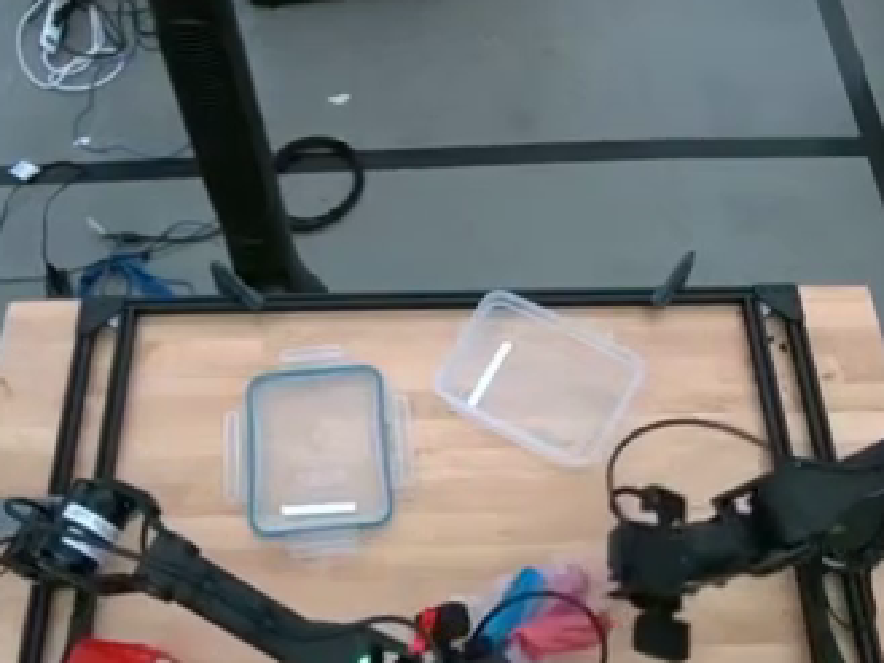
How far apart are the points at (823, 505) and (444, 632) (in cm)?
38.4
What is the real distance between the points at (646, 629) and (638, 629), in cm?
1.0
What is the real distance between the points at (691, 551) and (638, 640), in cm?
15.2
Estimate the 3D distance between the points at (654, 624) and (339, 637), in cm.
32.4
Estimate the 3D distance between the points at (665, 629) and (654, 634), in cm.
1.5
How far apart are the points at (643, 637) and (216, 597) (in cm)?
42.3
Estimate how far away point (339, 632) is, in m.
0.737
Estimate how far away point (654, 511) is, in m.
0.914
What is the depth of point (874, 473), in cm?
72.9
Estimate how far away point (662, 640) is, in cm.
85.0
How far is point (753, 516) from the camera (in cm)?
77.6
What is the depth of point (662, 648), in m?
0.848
